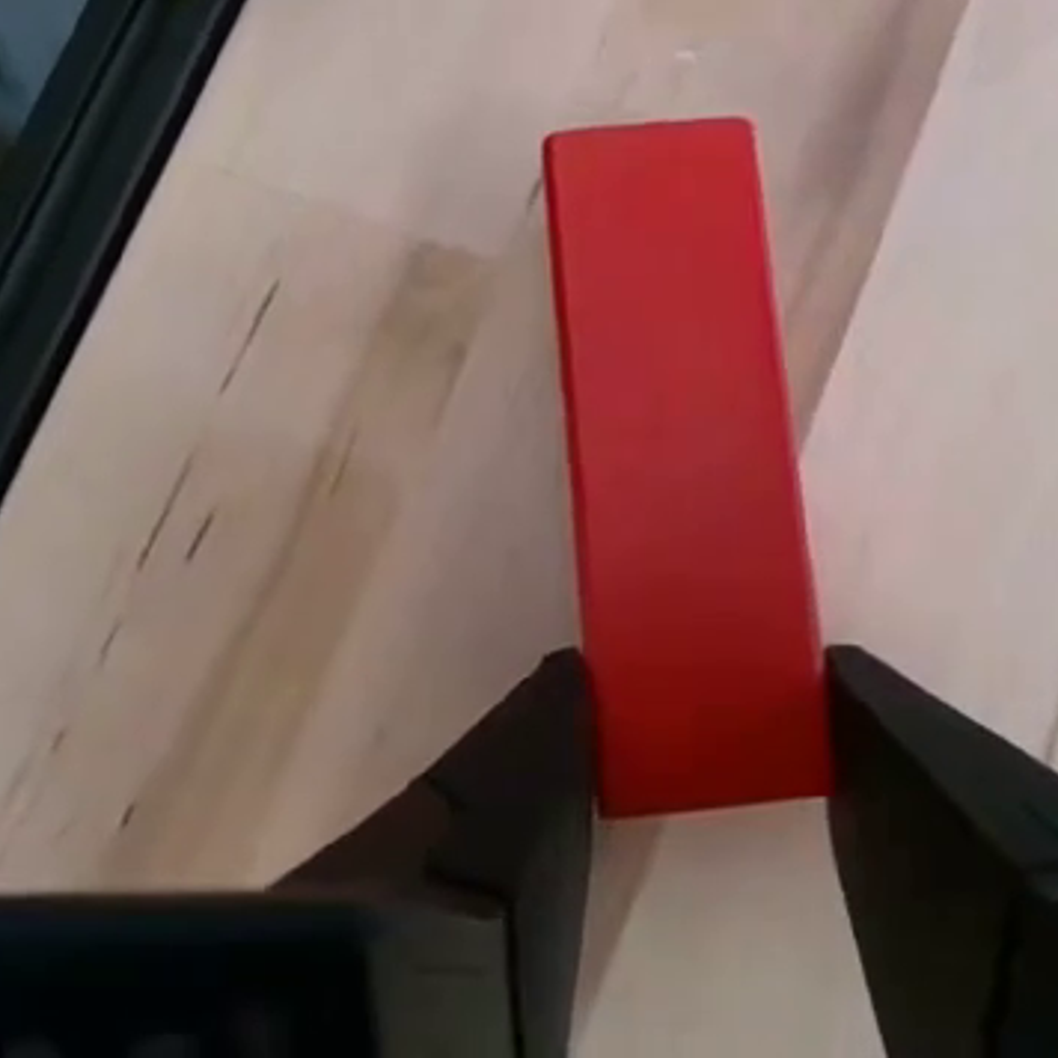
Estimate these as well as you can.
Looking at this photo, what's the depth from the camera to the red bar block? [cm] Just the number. 10.2
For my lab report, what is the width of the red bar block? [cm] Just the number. 2.4
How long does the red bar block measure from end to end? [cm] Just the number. 7.4
